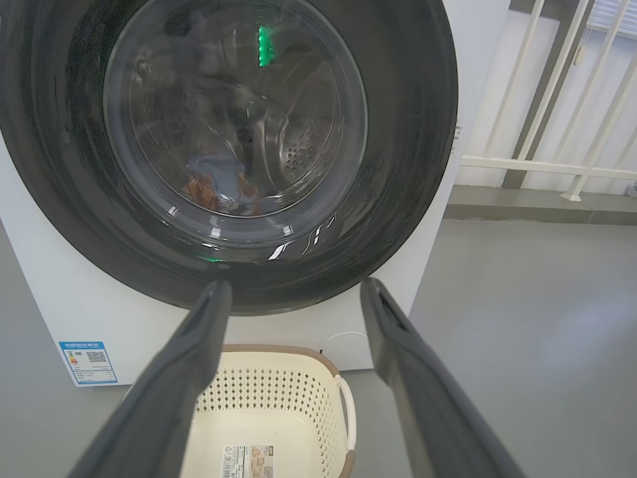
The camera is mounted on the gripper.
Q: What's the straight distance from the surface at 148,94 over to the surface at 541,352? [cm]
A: The distance separating the surface at 148,94 and the surface at 541,352 is roughly 90.3 centimeters.
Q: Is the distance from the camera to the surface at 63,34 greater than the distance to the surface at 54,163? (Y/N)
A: N.
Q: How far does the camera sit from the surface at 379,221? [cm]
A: Looking through the camera, the surface at 379,221 is about 40.4 centimeters away.
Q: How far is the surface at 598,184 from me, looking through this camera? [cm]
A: In this image, the depth of the surface at 598,184 is roughly 140.6 centimeters.
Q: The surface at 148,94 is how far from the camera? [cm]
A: Measured from the camera, the surface at 148,94 is 34.4 centimeters away.
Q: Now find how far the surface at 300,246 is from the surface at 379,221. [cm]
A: The estimated distance from the surface at 300,246 to the surface at 379,221 is 10.6 centimeters.
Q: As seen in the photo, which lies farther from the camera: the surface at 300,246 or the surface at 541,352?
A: Seen from the camera, of the surface at 300,246 and the surface at 541,352 the further one is the surface at 541,352.
